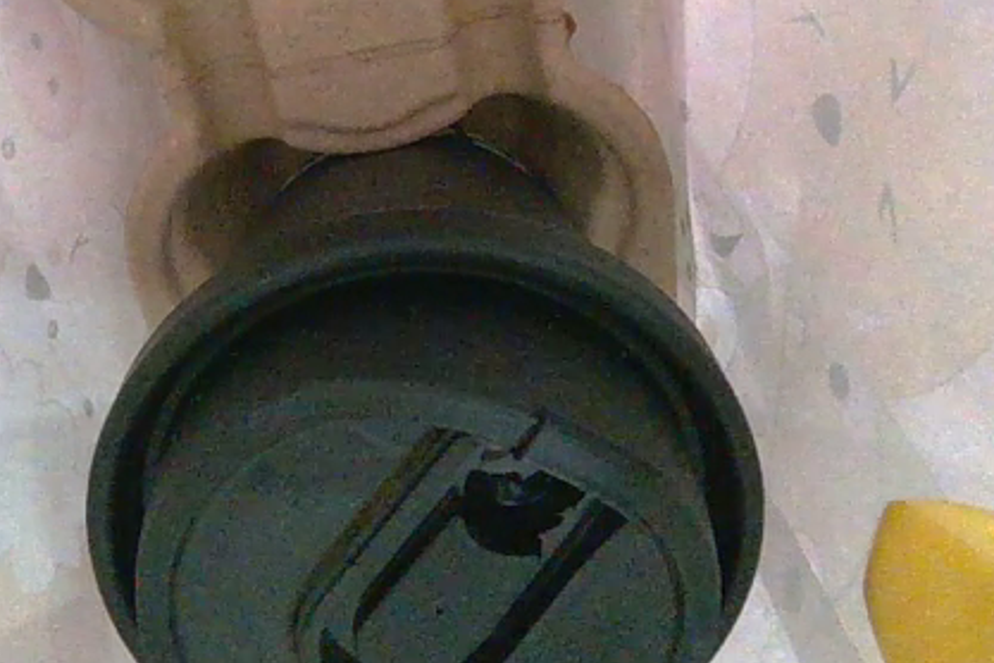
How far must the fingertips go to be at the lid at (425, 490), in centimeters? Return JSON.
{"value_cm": 1.3}

